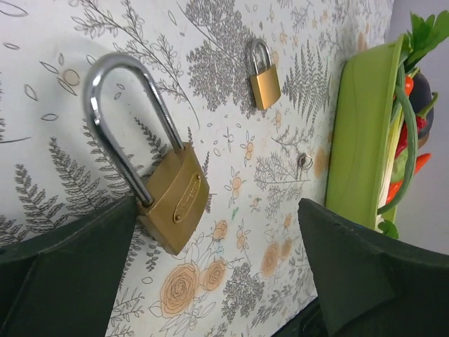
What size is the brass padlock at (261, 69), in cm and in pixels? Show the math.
Actual size ≈ 5.9 cm
Endpoints: (255, 39), (270, 106)
Apparent size = sqrt((270 - 255)^2 + (106 - 39)^2) = 69 px
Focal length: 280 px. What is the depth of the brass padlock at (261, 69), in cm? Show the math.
Distance from the camera = focal length * actual size / apparent size = 280 * 5.9 / 69 = 23.9 cm
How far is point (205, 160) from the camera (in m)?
0.21
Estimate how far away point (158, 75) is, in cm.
16.7
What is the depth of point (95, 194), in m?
0.15
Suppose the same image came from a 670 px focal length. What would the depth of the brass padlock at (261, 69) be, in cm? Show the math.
Distance from the camera = focal length * actual size / apparent size = 670 * 5.9 / 69 = 57.3 cm
